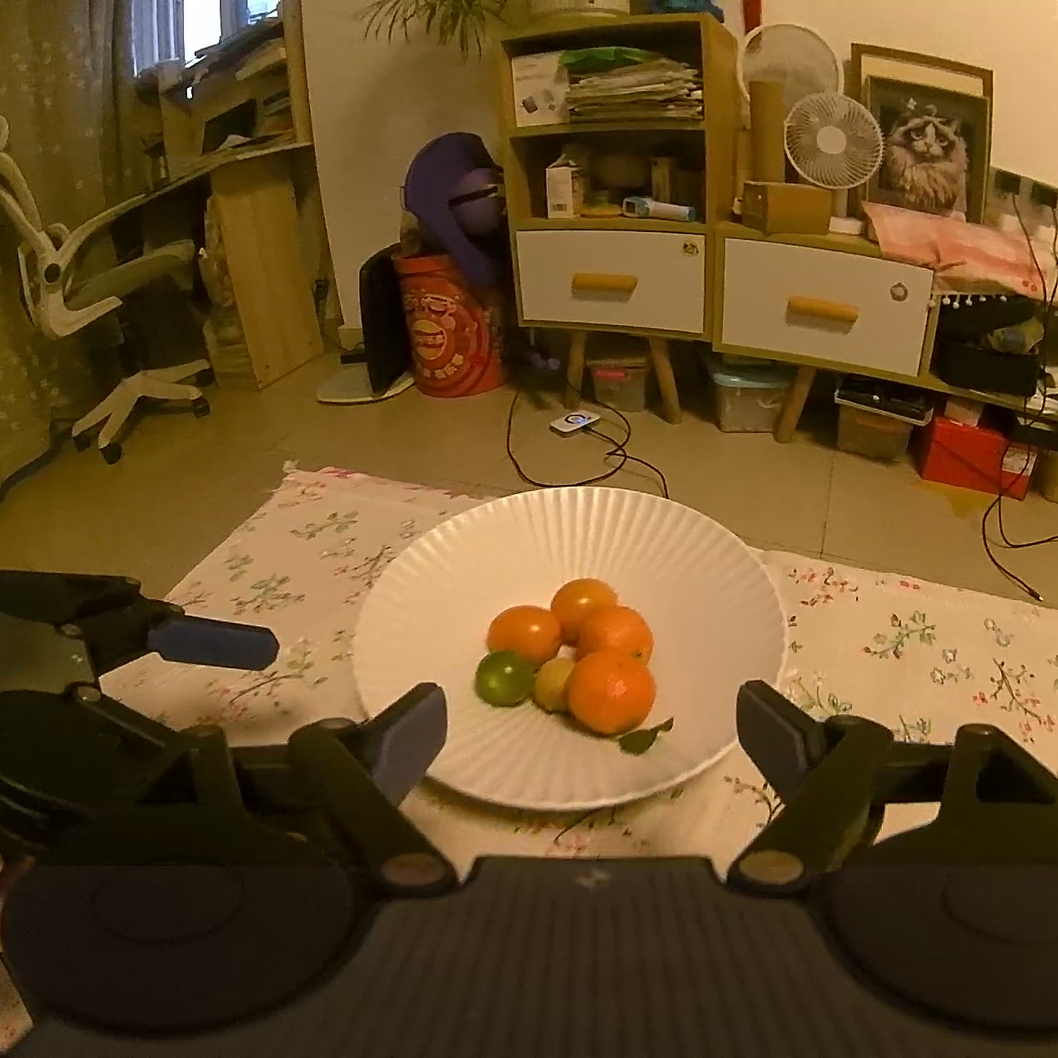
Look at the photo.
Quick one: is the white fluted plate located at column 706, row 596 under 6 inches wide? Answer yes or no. No.
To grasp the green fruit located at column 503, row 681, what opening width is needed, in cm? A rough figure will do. 3 centimeters.
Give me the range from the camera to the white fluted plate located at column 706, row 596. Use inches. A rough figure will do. 13 inches.
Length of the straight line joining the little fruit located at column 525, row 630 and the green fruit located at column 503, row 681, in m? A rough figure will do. 0.03 meters.
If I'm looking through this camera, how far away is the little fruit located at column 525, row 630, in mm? 297 millimeters.
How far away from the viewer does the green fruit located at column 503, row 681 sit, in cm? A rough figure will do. 28 centimeters.
